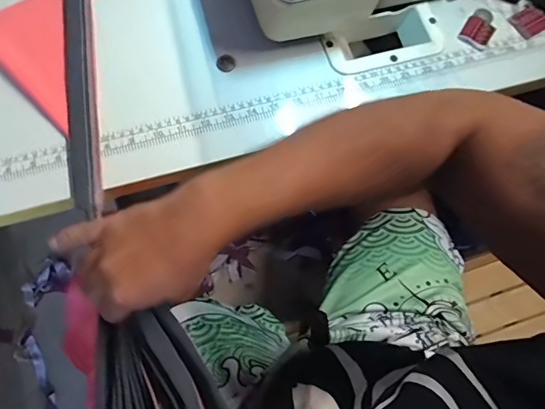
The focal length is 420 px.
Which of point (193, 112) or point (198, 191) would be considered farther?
point (193, 112)

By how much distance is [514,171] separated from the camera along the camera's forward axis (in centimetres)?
28.4

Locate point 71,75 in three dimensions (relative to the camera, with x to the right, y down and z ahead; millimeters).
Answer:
(-211, -135, 411)

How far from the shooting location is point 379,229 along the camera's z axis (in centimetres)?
69.8

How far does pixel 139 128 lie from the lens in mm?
420

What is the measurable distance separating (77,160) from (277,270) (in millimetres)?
789

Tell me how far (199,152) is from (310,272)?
0.762 meters

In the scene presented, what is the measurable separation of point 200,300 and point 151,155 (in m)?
0.293

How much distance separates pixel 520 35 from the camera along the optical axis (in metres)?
0.510

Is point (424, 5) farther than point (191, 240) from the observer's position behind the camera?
Yes

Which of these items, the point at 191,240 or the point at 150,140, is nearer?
the point at 191,240

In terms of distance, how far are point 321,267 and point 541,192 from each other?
87.6 cm

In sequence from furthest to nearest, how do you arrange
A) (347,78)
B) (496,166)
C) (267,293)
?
(267,293), (347,78), (496,166)

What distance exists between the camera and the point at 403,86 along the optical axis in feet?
1.581

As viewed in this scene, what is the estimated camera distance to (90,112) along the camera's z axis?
407mm

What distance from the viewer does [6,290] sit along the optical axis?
1026 millimetres

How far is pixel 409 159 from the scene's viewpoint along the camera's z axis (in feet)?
1.038

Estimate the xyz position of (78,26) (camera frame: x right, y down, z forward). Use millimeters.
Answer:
(-211, -193, 423)

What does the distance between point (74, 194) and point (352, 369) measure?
0.323 metres

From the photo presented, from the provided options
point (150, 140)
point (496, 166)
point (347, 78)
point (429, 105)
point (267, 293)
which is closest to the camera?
point (496, 166)

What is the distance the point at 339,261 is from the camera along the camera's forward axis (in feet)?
2.352

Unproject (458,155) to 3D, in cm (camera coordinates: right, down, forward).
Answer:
(12.5, -3.4, 31.1)

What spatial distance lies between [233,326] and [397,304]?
0.229 metres
